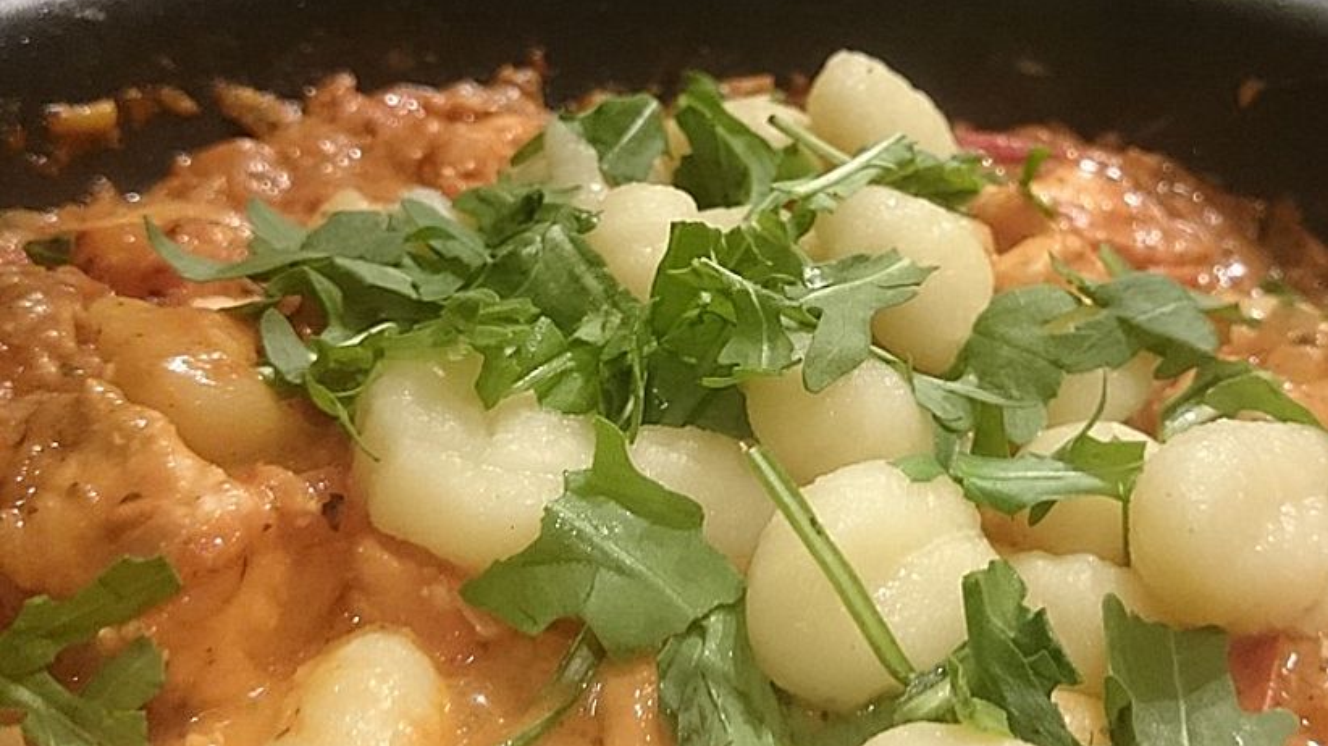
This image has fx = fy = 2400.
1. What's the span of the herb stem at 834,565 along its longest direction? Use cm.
3.2cm
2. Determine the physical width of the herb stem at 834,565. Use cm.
0.3cm
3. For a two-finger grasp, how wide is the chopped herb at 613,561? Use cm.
3.0cm
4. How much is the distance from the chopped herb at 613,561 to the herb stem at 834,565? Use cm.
2.9cm
